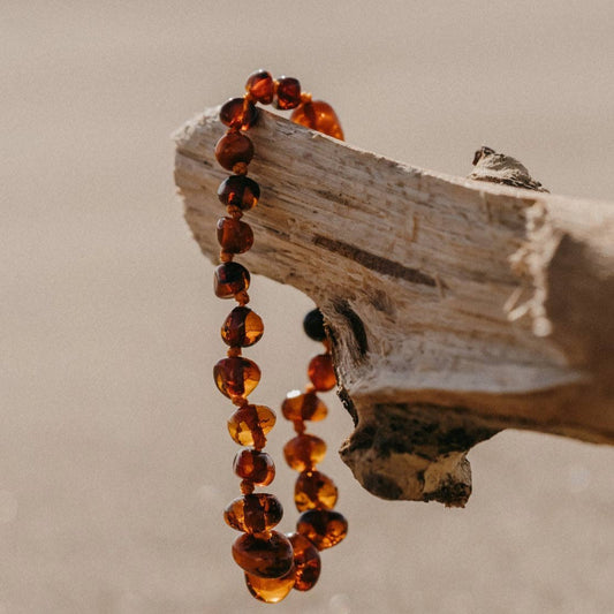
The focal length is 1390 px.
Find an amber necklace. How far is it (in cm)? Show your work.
Location: (241, 374)
Endpoints: (250, 75), (282, 596)
Apparent span = √((282 - 250)² + (596 - 75)²) = 522 px
Physical span ≈ 8.8 cm
Distance = focal length · physical span / apparent span = 1390 · 8.8 / 522 = 23.4 cm
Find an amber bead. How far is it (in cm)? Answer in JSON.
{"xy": [264, 554], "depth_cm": 23.2}
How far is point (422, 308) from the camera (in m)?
0.202
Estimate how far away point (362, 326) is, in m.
0.215
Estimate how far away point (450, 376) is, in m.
0.195
